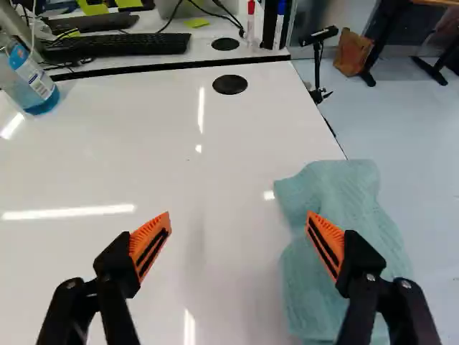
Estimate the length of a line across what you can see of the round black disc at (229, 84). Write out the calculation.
Actual size: about 9.0 cm
Opposite edges: (212, 84), (247, 84)
Size in the image = 247 - 212 = 35 px
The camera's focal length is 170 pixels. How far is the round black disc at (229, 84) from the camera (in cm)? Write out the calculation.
Depth = focal length * actual size / size in the image = 170 * 9.0 / 35 = 43.7 cm
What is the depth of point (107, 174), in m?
0.286
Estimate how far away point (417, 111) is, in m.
1.578
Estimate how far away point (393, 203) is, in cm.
108.8
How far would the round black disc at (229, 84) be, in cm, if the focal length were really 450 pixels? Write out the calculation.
Depth = focal length * actual size / size in the image = 450 * 9.0 / 35 = 115.7 cm
